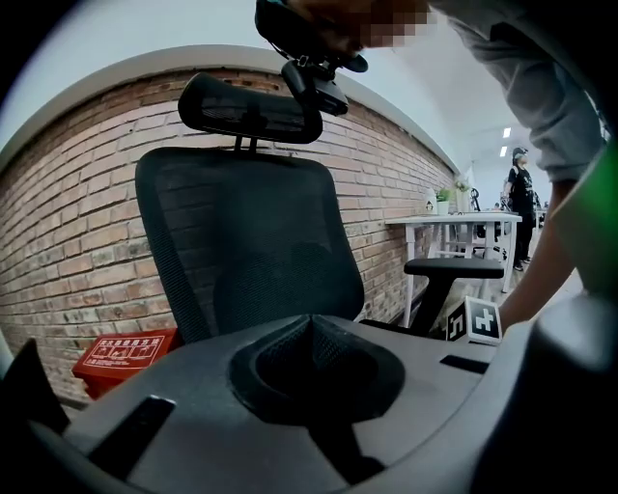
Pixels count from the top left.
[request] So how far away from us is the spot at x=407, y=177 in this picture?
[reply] 86.6 centimeters
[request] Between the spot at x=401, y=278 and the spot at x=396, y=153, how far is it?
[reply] 85.2 centimeters
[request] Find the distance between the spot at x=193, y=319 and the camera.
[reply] 19.4 centimeters
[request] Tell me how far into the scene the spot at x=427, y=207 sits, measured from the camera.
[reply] 82.2 centimeters
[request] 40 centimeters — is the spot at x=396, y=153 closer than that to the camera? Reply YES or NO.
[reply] NO
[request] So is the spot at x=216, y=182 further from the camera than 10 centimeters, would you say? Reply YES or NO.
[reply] YES
